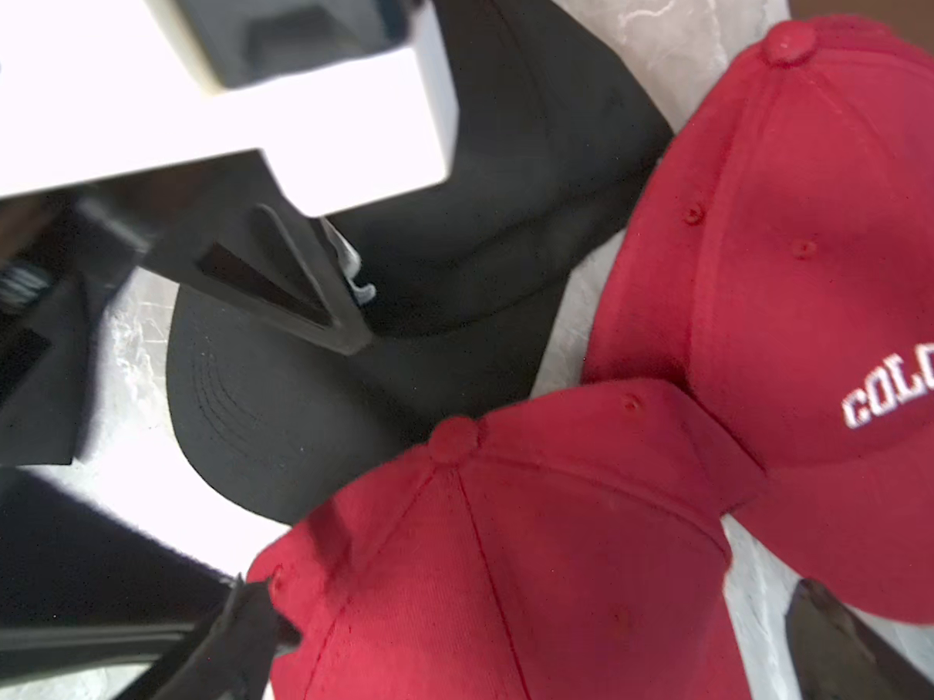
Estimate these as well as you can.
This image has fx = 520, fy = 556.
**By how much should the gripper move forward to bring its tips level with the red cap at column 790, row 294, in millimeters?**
Still 106 mm.

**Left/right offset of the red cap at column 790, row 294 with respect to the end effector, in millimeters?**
I'd say 91 mm right.

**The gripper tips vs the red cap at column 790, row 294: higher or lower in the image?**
In the image, the gripper tips appear lower than the red cap at column 790, row 294.

